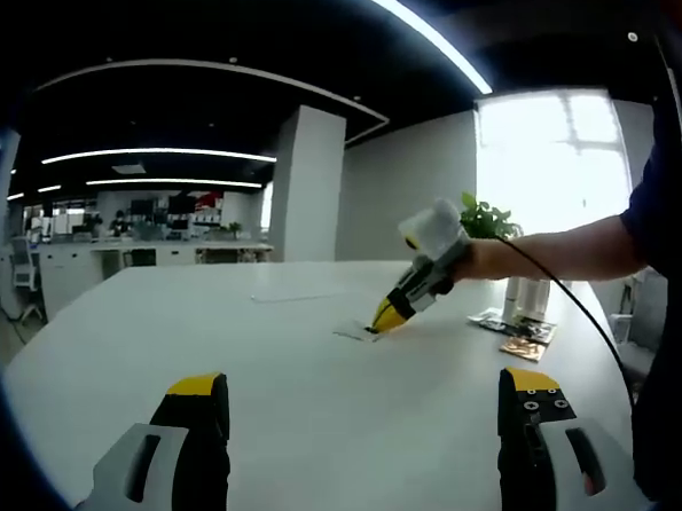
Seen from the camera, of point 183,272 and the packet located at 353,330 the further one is point 183,272.
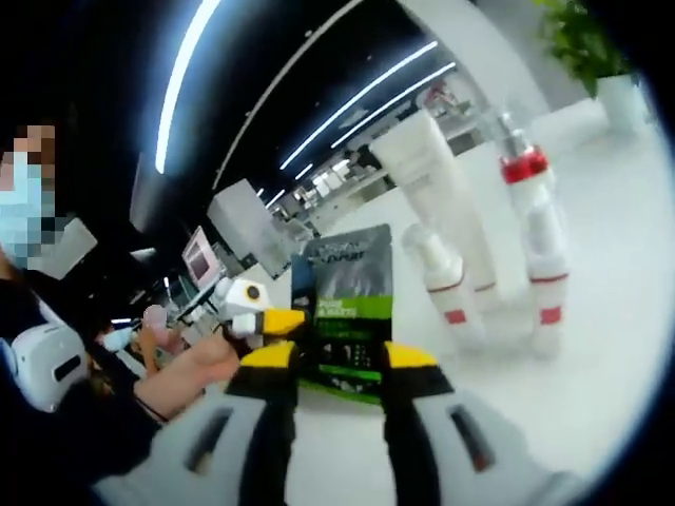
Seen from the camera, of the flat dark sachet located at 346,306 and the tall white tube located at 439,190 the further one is the flat dark sachet.
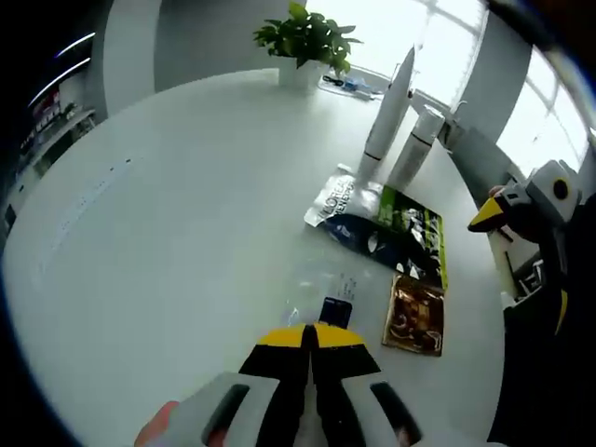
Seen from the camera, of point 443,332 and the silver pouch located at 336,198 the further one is the silver pouch located at 336,198.
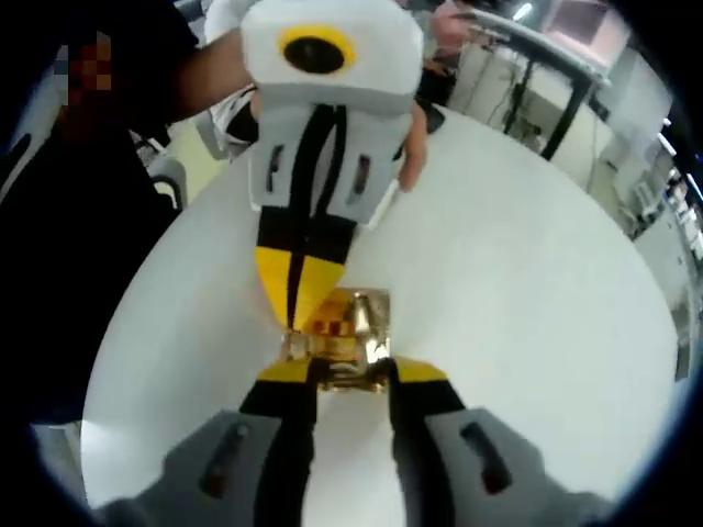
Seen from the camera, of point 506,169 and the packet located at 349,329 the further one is point 506,169.
